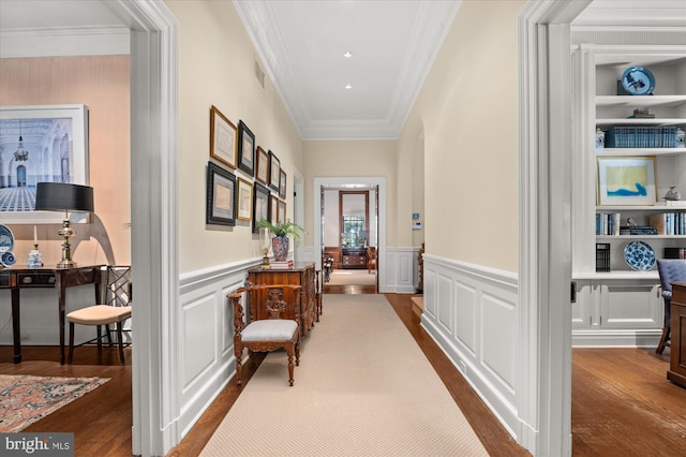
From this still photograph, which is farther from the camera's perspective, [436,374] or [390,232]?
[390,232]

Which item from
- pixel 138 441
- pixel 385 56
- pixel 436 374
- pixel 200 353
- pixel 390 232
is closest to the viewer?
pixel 138 441

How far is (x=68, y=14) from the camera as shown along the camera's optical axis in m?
3.30

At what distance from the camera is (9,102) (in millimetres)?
3605

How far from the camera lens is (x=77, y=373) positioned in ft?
9.34

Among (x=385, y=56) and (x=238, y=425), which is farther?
(x=385, y=56)

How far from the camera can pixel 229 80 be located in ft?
9.20

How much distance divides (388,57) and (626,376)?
415cm

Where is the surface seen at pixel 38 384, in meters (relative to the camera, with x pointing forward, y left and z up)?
(2.61, 2.39, -1.22)

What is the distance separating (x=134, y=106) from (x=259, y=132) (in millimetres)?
2028

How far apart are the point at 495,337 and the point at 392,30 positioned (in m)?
3.30

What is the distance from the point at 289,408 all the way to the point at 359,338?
165cm

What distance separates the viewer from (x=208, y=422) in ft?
6.85

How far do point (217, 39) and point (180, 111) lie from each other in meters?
0.92

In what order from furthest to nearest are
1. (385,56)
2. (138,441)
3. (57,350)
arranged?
(385,56) > (57,350) > (138,441)

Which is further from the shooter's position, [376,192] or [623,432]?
[376,192]

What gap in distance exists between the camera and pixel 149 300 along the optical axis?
177cm

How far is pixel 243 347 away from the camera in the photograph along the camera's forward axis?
2.67m

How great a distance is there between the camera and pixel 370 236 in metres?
12.4

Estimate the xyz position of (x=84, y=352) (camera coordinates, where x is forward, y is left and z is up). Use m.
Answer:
(3.38, 2.63, -1.26)

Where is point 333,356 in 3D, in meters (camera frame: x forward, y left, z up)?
(3.23, 0.09, -1.24)

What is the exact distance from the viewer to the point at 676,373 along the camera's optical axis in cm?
263

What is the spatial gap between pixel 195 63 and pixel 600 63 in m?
4.11
